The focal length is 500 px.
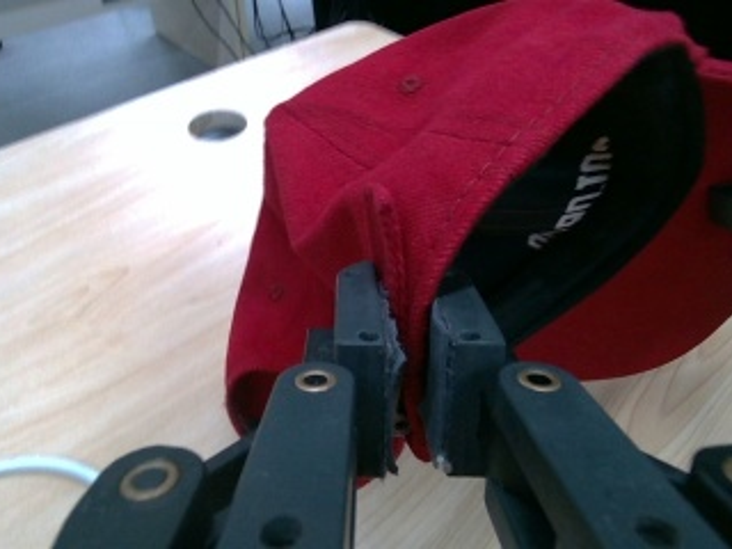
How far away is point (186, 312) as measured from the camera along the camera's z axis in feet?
0.940

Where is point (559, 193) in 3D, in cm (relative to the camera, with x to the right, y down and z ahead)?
(4.0, -1.7, 10.3)

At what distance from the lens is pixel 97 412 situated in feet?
0.797

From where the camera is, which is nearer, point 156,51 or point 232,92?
point 232,92

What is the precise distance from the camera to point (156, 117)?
16.60 inches

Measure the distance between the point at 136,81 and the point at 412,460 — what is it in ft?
5.575

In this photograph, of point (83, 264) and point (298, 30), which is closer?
point (83, 264)

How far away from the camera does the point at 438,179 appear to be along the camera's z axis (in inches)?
3.60

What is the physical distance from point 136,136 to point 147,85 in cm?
135.9

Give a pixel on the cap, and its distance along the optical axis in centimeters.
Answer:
[408, 229], 9.3 centimeters

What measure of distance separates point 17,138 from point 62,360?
1421mm

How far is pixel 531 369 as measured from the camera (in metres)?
0.072

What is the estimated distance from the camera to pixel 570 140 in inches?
3.94

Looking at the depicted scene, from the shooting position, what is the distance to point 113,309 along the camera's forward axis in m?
0.285

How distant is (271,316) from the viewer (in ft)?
0.584

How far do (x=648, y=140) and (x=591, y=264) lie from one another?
27 millimetres

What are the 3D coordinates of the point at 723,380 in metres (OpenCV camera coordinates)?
(0.192, 0.057, 0.271)
